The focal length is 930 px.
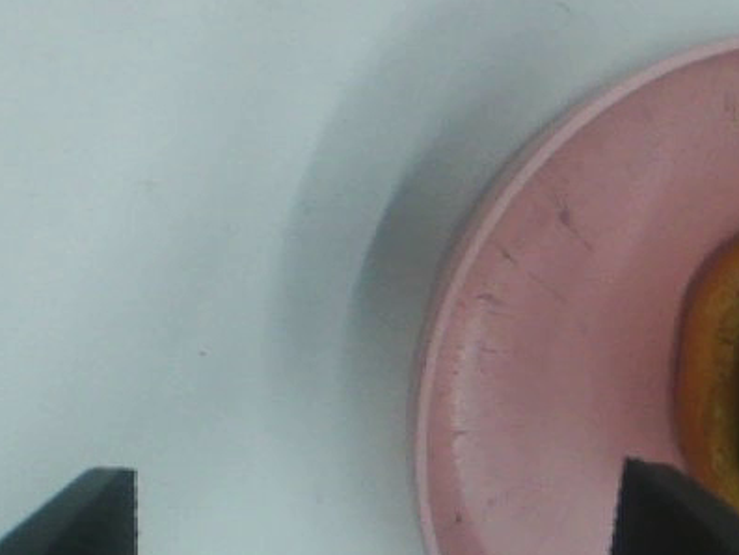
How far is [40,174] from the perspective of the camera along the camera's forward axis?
0.22m

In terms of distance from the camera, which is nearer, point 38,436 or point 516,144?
point 38,436

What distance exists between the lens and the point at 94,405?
234 millimetres

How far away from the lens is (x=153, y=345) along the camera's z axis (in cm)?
23.6

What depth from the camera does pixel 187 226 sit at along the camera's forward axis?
0.772 feet

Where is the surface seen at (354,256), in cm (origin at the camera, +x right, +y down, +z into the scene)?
(-0.4, -0.6, 24.9)

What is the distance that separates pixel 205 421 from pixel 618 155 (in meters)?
0.14

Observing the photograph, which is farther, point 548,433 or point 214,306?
point 548,433

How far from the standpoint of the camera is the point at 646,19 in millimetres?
267

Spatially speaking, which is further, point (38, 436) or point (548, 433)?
point (548, 433)

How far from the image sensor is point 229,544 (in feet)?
0.81

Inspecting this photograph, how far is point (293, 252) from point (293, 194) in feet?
0.05

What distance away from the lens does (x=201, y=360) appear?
24.0cm

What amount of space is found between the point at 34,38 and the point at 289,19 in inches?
2.40

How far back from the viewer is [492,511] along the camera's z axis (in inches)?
10.44

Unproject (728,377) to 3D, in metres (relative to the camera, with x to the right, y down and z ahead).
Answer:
(0.099, 0.027, 0.256)

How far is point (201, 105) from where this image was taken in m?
0.23

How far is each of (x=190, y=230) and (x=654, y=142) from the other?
5.17 inches

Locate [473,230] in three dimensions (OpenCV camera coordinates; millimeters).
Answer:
(28, -13, 246)

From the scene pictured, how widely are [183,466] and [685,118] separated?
6.62 inches

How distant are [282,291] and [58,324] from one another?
5.6 cm
